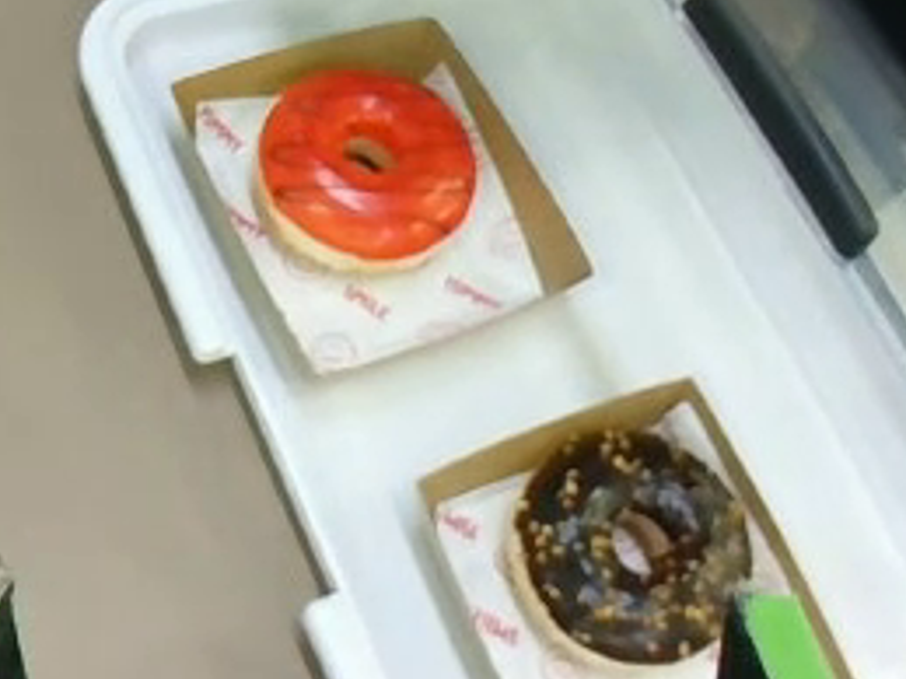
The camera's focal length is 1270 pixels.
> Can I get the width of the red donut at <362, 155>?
I'd estimate 3.5 inches.
